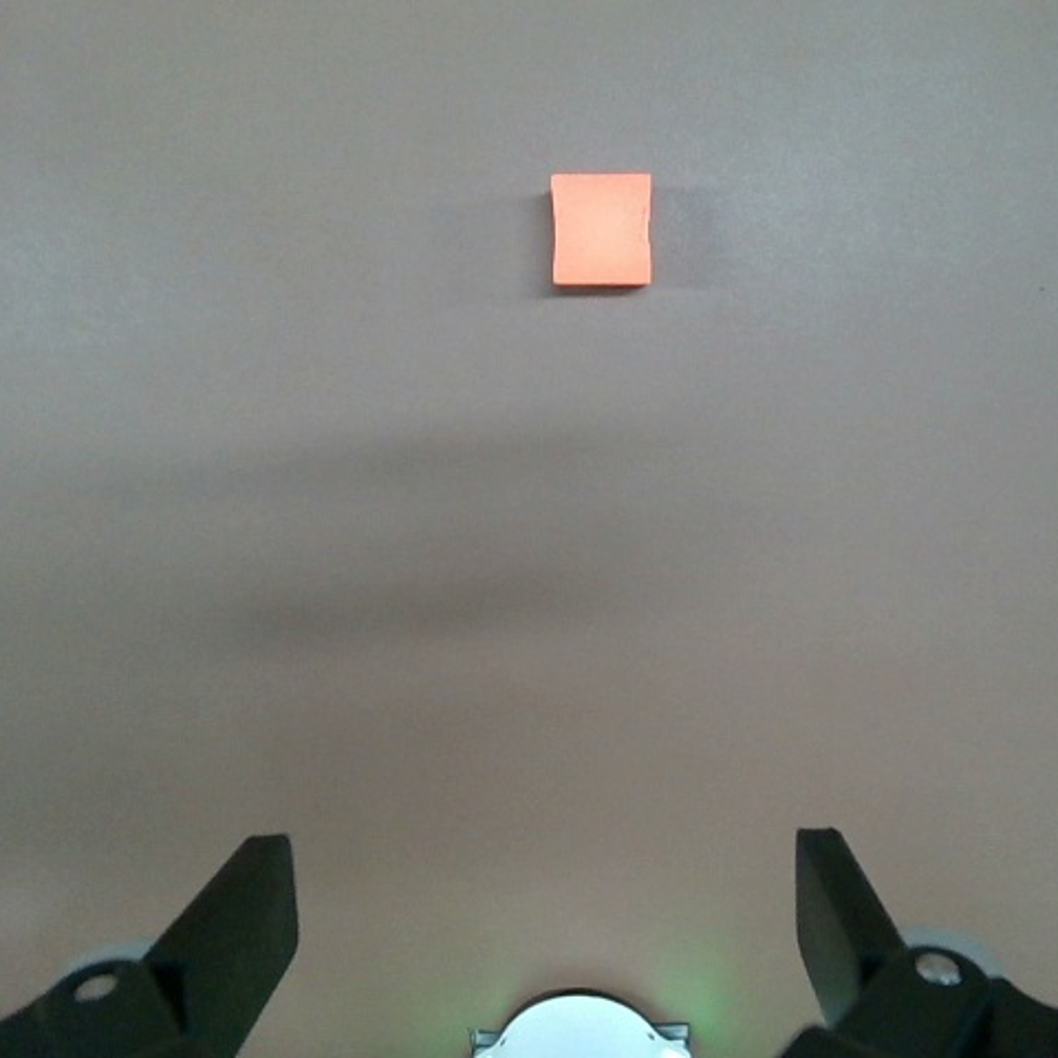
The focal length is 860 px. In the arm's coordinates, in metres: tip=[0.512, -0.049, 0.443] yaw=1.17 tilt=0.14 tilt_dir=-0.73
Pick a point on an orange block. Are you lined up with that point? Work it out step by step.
Orange block: at (600, 208)
Where the gripper would land: (608, 462)
Gap right in the picture ~ -0.002 m
Gap up in the picture ~ 0.164 m
Picture right, in the arm's axes = (cos(yaw), sin(yaw)) = (cos(1.17), sin(1.17)) = (0.390, 0.921)
Picture up, in the arm's axes = (-sin(yaw), cos(yaw)) = (-0.921, 0.390)
Move = gap right * picture right + gap up * picture up = -0.002 * (0.390, 0.921) + 0.164 * (-0.921, 0.390) = (-0.152, 0.062) m
New position = tip + move = (0.512, -0.049) + (-0.152, 0.062) = (0.360, 0.013) m
Distance to move = sqrt((-0.152)**2 + 0.062**2) = 0.164 m
Lined up (within 0.02 m)? 0.164 >= 0.02, so no
